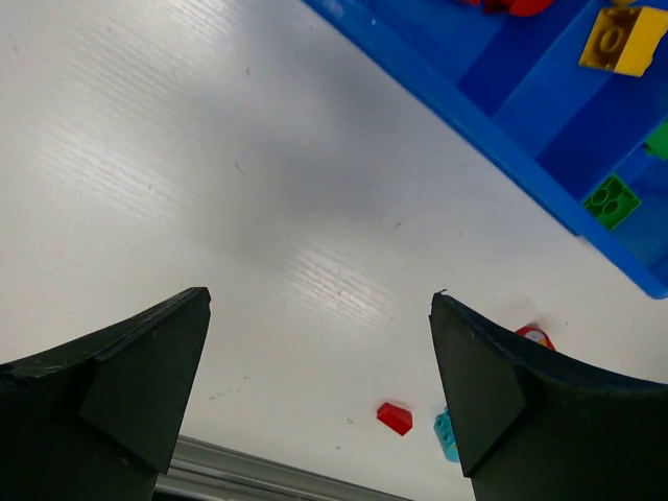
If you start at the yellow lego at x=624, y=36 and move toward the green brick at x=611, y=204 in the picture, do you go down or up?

down

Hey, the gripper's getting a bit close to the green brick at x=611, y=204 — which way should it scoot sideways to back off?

left

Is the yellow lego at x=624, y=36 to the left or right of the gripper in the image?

right

